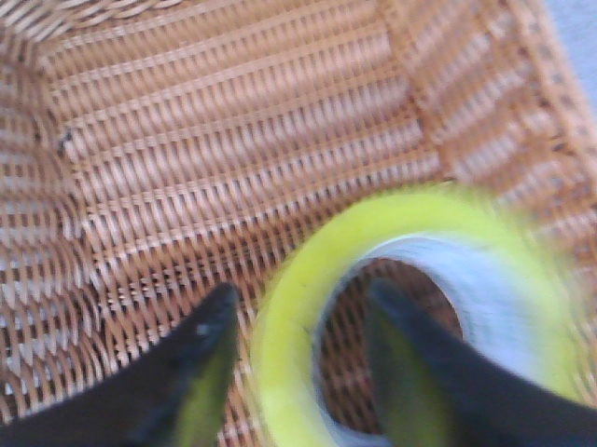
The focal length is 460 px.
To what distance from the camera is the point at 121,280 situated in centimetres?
20.6

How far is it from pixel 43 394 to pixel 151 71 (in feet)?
0.48

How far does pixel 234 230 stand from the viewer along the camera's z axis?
21.3 centimetres

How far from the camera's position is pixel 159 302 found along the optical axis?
206 mm

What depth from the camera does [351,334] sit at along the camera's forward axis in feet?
0.67

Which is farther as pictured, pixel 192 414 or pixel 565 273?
pixel 565 273

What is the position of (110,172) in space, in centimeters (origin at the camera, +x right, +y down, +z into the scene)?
(-8.8, -1.5, 21.6)

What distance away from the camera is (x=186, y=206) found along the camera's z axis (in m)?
0.21

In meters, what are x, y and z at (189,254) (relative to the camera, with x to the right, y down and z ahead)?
(-0.050, 0.023, 0.210)

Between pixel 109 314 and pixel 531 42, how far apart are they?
0.21 meters

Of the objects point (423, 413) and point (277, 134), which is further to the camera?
point (277, 134)

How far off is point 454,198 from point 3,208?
0.560 ft

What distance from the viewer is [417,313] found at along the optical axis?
108 millimetres

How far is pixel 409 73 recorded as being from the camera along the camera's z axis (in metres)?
0.23

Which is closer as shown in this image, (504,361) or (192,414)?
(192,414)

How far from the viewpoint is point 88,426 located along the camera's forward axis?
0.06 metres

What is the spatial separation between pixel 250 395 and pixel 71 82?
0.552ft

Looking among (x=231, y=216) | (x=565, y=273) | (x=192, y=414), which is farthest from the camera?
(x=231, y=216)

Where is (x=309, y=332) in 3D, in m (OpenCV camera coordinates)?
(0.003, 0.043, 0.156)

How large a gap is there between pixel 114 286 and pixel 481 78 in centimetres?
18.5

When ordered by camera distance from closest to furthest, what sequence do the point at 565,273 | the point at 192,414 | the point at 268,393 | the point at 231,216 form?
1. the point at 192,414
2. the point at 268,393
3. the point at 565,273
4. the point at 231,216

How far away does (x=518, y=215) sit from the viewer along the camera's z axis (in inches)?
7.78

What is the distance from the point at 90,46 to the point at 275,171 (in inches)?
4.34
